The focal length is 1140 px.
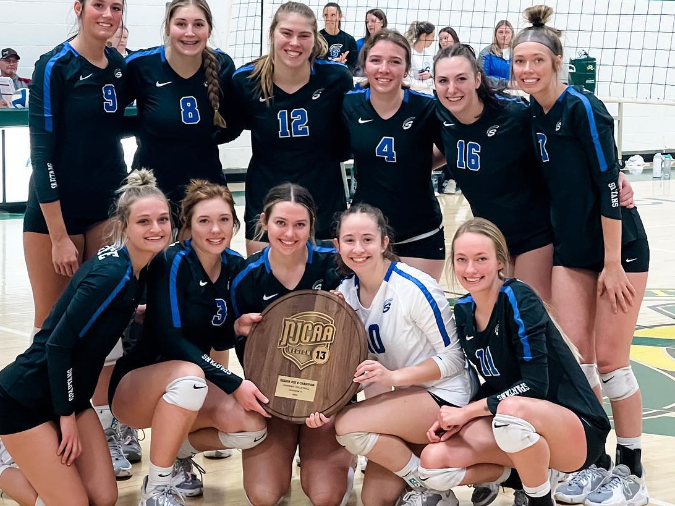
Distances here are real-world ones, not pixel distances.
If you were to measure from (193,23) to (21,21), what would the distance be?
28.7ft

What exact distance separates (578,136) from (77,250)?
1978 mm

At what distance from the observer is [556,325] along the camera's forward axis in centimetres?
389

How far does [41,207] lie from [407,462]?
5.57 feet

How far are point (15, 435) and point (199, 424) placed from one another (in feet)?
2.09

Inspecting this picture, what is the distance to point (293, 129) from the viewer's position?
4.52 m

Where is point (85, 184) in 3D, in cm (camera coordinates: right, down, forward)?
(-98, -27, 443)

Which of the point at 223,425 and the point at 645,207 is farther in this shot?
the point at 645,207

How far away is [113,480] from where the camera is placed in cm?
396

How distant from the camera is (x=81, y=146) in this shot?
14.5ft

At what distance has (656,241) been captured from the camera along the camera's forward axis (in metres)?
10.3

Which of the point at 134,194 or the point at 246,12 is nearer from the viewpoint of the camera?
the point at 134,194

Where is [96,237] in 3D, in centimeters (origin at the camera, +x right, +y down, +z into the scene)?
(-96, -6, 451)

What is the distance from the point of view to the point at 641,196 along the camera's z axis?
44.8 ft

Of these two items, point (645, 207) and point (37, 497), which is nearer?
point (37, 497)

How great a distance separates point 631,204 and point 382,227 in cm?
92

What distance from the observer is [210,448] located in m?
4.16

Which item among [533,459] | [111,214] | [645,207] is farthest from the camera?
[645,207]

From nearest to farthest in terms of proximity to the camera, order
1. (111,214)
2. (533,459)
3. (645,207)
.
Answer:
1. (533,459)
2. (111,214)
3. (645,207)

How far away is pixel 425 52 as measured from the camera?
14.5 m

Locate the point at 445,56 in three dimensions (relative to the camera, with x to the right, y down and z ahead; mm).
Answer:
(395, -721, 4170)

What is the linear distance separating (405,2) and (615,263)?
36.8 feet

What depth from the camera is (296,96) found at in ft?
14.9
